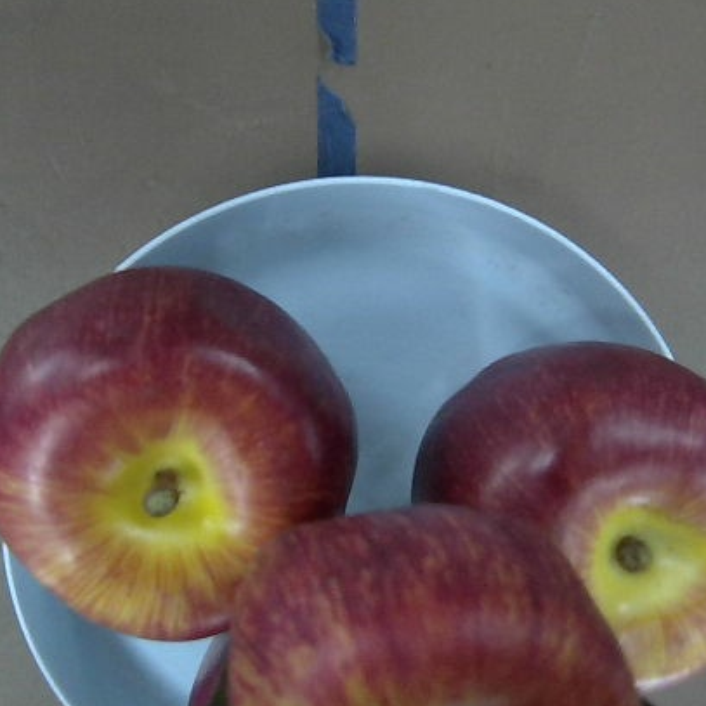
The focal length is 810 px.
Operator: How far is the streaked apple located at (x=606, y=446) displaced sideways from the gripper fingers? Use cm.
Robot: 3.9 centimeters to the right.
